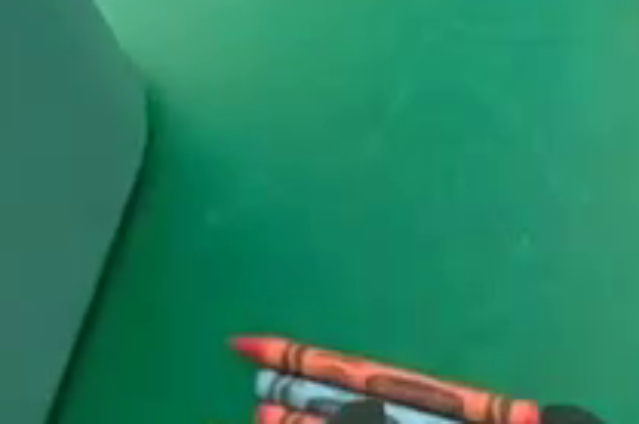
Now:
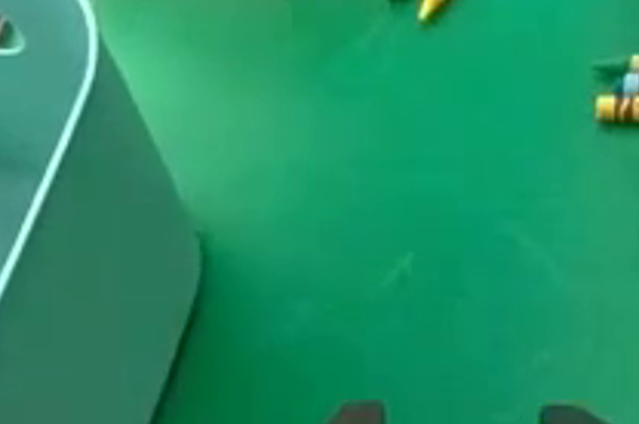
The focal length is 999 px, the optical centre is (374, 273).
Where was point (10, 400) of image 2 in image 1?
out of view
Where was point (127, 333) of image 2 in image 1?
[51, 211]
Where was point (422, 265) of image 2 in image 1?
[396, 137]
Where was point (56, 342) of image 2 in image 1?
out of view
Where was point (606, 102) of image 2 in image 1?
out of view
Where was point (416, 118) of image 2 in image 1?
out of view
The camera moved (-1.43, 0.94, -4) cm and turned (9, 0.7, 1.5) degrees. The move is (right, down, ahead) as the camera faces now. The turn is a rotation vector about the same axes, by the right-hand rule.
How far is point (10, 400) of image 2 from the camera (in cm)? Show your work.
In image 1: out of view, so can't triangulate
Depth by eye ~ 24.9 cm
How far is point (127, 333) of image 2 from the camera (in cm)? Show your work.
In image 1: (51, 211)
Lens distortion: small
Without the rotation = (51, 211) rotated by (-9, -0.7, -1.5) degrees = (37, 377)
Disparity in x = 37 - 127 = -90 px
Pixels from centre = 37 - 374 = -337 px
Depth = (focal length * move right - pixels from centre * move ahead) / disparity = (999 * (-1.43) - (-337) * (-4)) / (-90) = (-1428.57 - 1348) / (-90) = -2776.57 / (-90) = 30.9 cm
